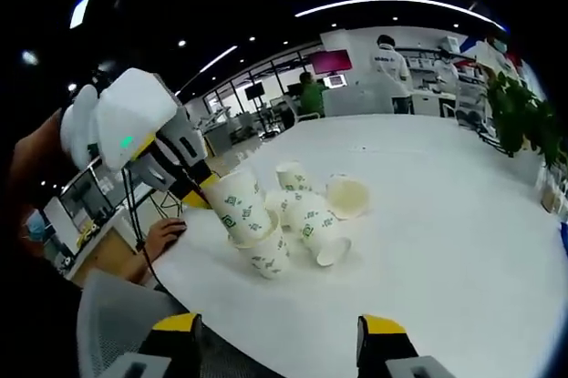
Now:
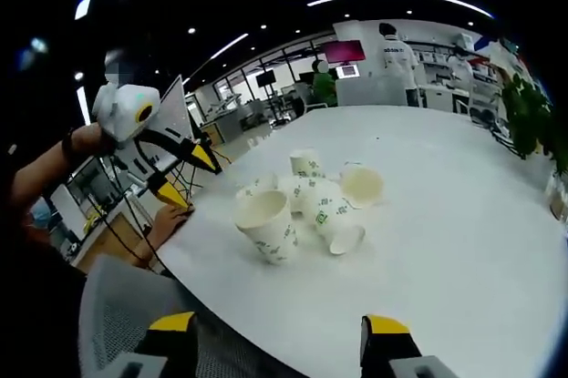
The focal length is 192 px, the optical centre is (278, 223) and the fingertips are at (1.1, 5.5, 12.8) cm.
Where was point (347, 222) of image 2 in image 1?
[332, 235]
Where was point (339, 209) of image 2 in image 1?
[325, 221]
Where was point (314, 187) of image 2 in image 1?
[300, 200]
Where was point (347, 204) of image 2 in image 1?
[333, 216]
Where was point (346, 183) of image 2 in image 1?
[332, 195]
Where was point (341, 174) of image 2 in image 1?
[327, 186]
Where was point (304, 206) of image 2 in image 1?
[291, 219]
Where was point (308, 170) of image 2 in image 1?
[295, 184]
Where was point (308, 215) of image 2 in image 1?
[295, 228]
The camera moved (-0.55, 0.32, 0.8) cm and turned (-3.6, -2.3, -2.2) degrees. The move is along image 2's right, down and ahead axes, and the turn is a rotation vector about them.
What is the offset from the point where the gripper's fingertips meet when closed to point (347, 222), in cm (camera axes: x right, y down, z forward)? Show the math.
In image 1: (332, 235)
Lens distortion: small
With the camera's turn undone = (332, 235) rotated by (3.6, 2.3, 2.2) degrees = (340, 225)
Parallax in x = 340 − 347 = -7 px, too small to triangulate
Depth ≈ 22.7 cm
Right of the camera ≈ 8.6 cm
Down from the camera ≈ 0.0 cm
Offset = (right, down, depth) − fingertips = (8.6, 0.0, 22.7) − (1.1, 5.5, 12.8) = (7.5, -5.5, 9.9) cm
Between the fingers? no
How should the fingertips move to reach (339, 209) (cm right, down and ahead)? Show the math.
In image 1: (325, 221)
Lens distortion: small
With the camera's turn undone = (325, 221) rotated by (3.6, 2.3, 2.2) degrees = (334, 211)
Parallax in x = 334 − 339 = -5 px, too small to triangulate
Depth ≈ 23.9 cm
Right of the camera ≈ 8.0 cm
Down from the camera ≈ -1.9 cm
Offset = (right, down, depth) − fingertips = (8.0, -1.9, 23.9) − (1.1, 5.5, 12.8) = (6.9, -7.4, 11.1) cm
Between the fingers? no
